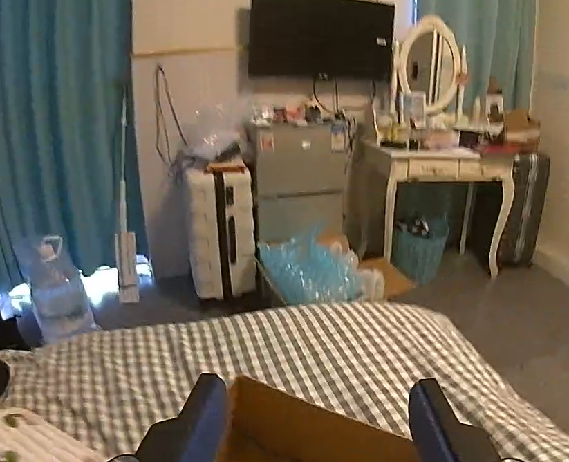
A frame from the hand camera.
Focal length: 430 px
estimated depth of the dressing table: 1.88 m
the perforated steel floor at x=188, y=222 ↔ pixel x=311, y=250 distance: not in frame
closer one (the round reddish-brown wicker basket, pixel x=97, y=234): not in the image
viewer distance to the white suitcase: 1.78 m
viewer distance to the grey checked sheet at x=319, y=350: 0.60 m
